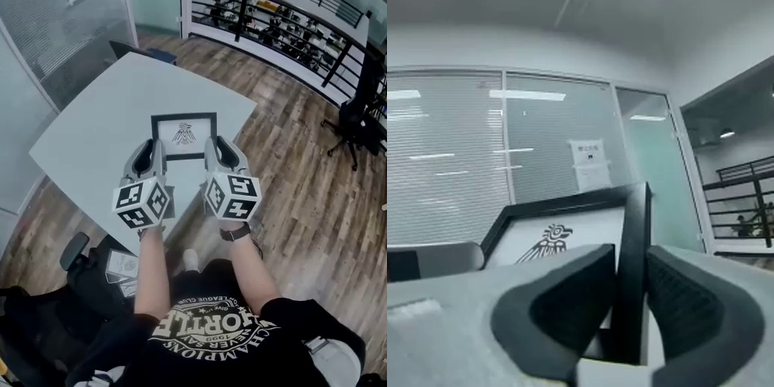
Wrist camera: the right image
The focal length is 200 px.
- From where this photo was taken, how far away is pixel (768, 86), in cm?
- 352.1 cm
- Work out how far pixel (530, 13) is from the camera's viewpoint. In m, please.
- 1.743 m
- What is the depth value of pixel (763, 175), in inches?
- 68.6 in
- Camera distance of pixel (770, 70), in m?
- 2.884 m
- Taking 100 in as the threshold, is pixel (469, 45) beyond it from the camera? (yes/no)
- no
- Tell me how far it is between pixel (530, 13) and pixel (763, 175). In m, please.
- 3.346 m
